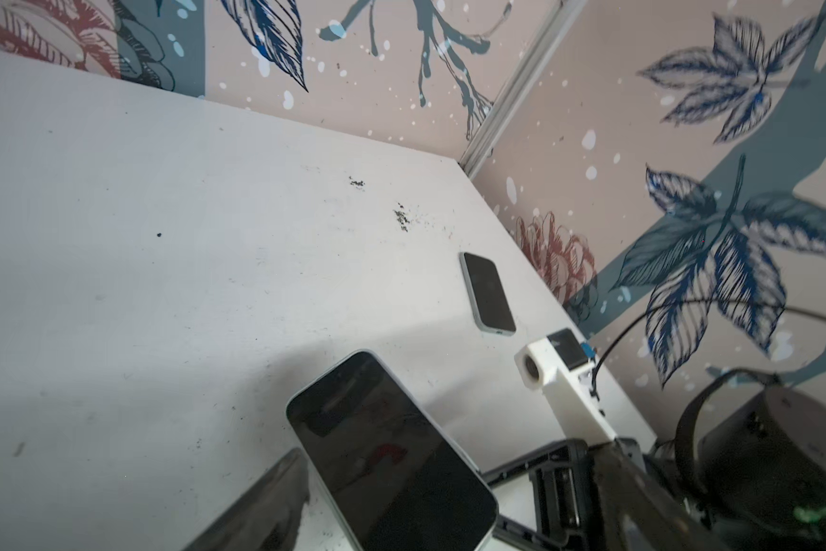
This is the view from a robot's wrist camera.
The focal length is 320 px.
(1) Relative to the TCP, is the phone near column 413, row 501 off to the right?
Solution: no
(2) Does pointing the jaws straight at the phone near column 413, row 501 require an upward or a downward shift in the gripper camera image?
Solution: down
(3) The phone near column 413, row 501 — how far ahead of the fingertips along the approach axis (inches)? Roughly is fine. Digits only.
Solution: 2
